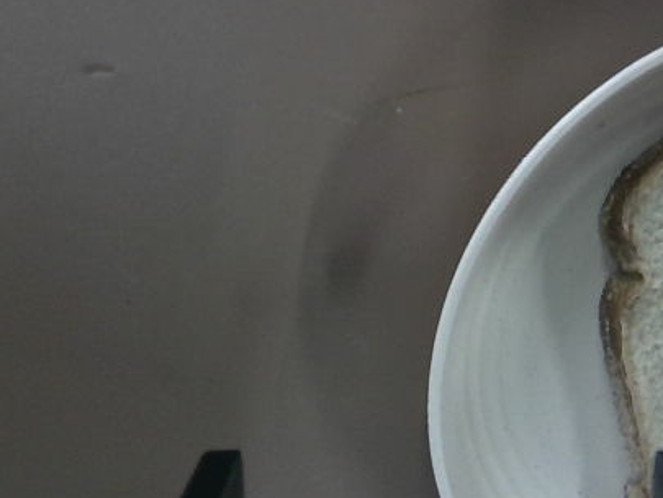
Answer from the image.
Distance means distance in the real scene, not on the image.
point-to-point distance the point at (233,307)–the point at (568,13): 11.7 cm
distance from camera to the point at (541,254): 20.1 cm
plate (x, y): (511,384)
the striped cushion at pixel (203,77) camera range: not found
